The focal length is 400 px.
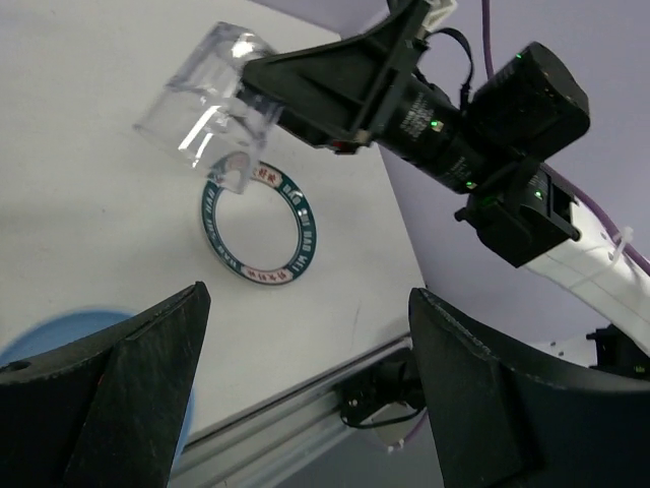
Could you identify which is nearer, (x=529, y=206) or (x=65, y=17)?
(x=529, y=206)

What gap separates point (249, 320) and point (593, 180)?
2.013ft

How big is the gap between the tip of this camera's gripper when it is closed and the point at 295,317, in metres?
0.47

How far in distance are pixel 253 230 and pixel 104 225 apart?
0.20 metres

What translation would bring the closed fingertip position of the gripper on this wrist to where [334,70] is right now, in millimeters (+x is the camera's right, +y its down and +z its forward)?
(13, -131, 105)

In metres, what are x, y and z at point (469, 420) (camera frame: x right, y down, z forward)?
(0.032, 0.039, 0.088)

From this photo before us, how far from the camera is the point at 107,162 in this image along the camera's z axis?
0.49 metres

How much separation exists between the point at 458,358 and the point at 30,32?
61.8cm

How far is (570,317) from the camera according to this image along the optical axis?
0.72 meters

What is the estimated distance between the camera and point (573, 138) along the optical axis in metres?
0.28

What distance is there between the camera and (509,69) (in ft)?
0.88

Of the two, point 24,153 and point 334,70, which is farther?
point 24,153

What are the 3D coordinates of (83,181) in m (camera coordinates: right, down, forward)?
(-0.284, -0.077, 0.467)

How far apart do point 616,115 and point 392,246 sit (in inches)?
17.22

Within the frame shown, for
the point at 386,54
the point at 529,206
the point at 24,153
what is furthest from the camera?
the point at 24,153

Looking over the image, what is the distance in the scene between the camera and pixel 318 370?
1.992ft

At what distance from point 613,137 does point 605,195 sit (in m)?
0.09

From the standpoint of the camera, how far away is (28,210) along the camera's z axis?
42.2 cm

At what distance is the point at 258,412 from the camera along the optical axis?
522 mm

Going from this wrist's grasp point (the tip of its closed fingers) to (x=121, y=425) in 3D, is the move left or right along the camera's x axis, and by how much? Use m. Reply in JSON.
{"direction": "left", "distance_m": 0.039}

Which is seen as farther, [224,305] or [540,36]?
[540,36]

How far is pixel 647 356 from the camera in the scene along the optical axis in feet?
1.32

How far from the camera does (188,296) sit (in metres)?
0.13

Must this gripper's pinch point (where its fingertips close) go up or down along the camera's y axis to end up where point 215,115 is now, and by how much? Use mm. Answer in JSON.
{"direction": "up", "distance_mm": 100}

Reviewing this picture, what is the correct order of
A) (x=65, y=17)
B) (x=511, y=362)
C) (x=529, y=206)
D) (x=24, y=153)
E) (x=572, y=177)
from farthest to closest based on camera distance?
(x=572, y=177), (x=65, y=17), (x=24, y=153), (x=529, y=206), (x=511, y=362)

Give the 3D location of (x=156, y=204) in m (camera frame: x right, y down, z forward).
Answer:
(-0.218, -0.055, 0.519)

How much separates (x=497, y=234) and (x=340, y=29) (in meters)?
0.80
